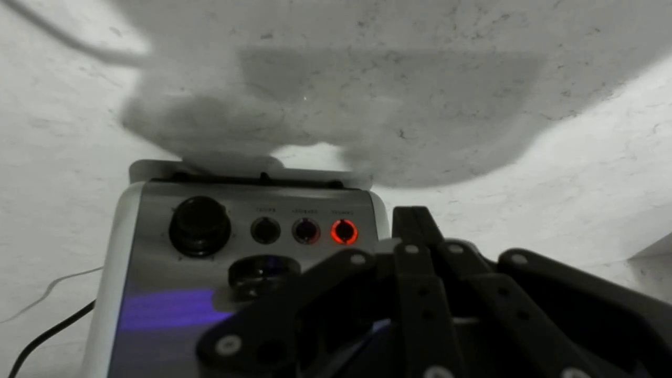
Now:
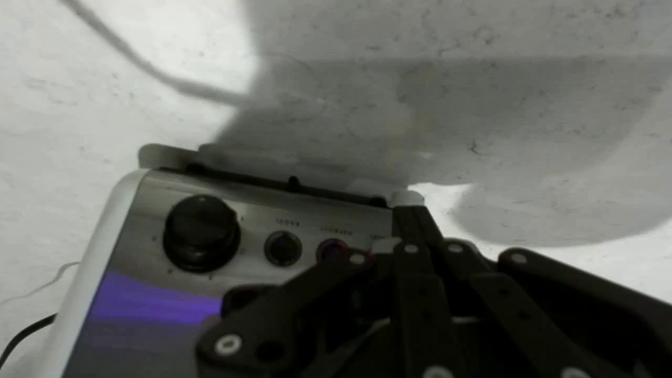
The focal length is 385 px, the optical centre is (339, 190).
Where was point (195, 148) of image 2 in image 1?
[179, 159]
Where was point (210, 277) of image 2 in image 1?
[212, 259]
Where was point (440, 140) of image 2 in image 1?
[376, 132]
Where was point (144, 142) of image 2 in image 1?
[134, 159]
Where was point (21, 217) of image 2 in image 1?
[15, 239]
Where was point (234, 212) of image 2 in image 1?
[223, 207]
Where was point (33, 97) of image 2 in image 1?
[37, 134]
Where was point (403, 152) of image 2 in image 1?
[349, 144]
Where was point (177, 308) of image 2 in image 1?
[189, 286]
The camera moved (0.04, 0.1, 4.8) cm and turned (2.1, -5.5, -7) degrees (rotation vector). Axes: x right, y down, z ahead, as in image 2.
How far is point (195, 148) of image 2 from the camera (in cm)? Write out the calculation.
In image 1: (179, 159)
Lens distortion: small
Without the rotation = (179, 159) rotated by (-2.1, 5.5, 7) degrees = (225, 158)
Shift in x = 225 - 195 = 30 px
Pixels from centre = 225 - 339 = -114 px
Depth = (focal length × move right - pixels from centre × move ahead) / shift = (385 × 0.04 - (-114) × 4.8) / 30 = (15.4 - (-547.2)) / 30 = 562.6 / 30 = 18.8 cm
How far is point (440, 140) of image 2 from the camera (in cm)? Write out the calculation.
In image 1: (376, 132)
Lens distortion: small
Without the rotation = (376, 132) rotated by (-2.1, 5.5, 7) degrees = (419, 153)
Shift in x = 419 - 440 = -21 px
Pixels from centre = 419 - 339 = 80 px
Depth = (focal length × move right - pixels from centre × move ahead) / shift = (385 × 0.04 - 80 × 4.8) / (-21) = (15.4 - 384) / (-21) = -368.6 / (-21) = 17.6 cm
